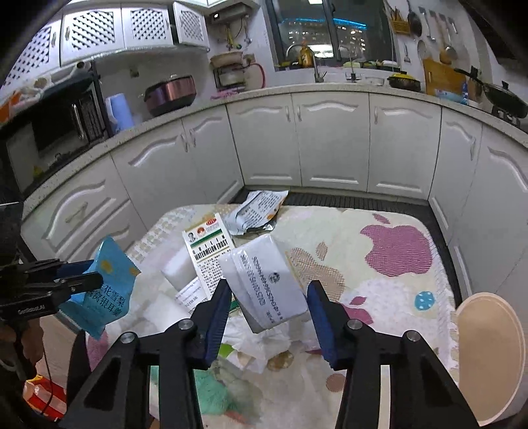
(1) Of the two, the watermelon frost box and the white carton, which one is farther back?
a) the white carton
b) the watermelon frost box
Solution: b
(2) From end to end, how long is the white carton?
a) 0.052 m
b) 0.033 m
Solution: a
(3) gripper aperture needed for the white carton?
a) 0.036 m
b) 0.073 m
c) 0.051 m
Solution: a
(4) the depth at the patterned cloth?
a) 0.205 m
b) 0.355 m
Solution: a
